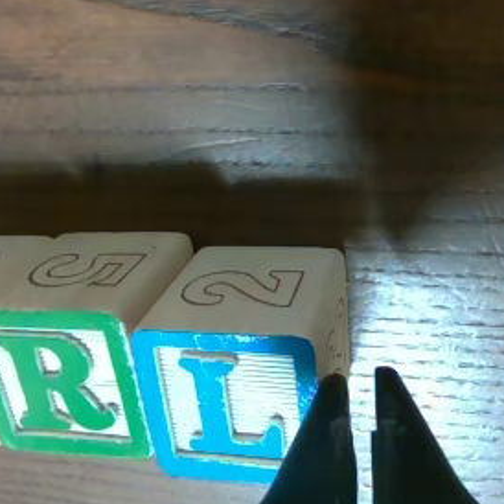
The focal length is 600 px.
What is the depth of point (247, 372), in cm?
9.1
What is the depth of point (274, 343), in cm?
8.8
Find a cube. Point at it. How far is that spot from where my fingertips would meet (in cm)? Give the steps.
Where the fingertips would meet: at (340, 424), depth: about 9.5 cm
Cube: at (240, 343), depth: about 8.9 cm
Ahead = object depth - fingertip depth = 8.9 - 9.5 = -0.6 cm
Right of the fingertips: about -1.5 cm
Down from the fingertips: about -1.4 cm
Total distance = sqrt(ahead^2 + right^2 + down^2) = sqrt((-0.6)^2 + (-1.5)^2 + (-1.4)^2) = 2.1 cm
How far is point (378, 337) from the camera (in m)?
0.122
